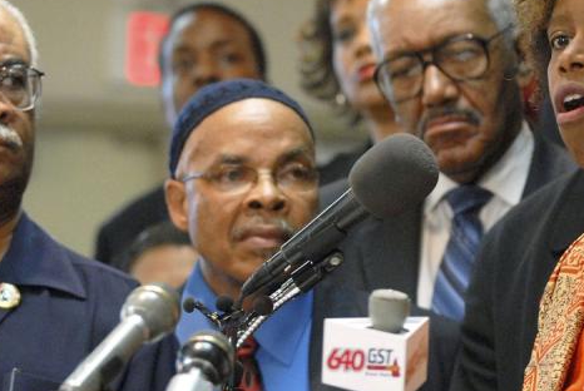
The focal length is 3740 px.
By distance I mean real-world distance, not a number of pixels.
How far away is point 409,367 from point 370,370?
0.05 m

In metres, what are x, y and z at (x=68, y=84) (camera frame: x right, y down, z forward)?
(-1.22, -0.61, 20.51)

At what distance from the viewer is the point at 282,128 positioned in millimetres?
8294

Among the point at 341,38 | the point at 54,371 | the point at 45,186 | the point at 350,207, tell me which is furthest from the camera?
the point at 45,186

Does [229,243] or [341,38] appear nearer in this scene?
[229,243]

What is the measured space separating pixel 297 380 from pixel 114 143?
13.2m

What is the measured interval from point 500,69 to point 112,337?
4.26m

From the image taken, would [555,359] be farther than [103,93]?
No

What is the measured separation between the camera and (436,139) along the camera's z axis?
29.5 feet

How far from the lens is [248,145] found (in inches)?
325

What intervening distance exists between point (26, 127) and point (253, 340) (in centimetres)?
69

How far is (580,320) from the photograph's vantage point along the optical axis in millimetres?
6376

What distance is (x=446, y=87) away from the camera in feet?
29.6

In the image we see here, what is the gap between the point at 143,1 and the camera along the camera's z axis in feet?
67.3

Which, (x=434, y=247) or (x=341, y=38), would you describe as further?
(x=341, y=38)

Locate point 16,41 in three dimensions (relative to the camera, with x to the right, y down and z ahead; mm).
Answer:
(-590, -329, 8041)

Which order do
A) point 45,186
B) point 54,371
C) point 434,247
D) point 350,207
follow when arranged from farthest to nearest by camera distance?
1. point 45,186
2. point 434,247
3. point 54,371
4. point 350,207

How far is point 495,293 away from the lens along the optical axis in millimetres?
7472

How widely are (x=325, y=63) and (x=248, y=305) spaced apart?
234 inches

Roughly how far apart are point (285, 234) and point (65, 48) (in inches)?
487

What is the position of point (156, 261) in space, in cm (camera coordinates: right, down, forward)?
(-42, 20, 1147)

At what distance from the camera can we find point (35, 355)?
7.47 m

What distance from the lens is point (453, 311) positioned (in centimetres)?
851
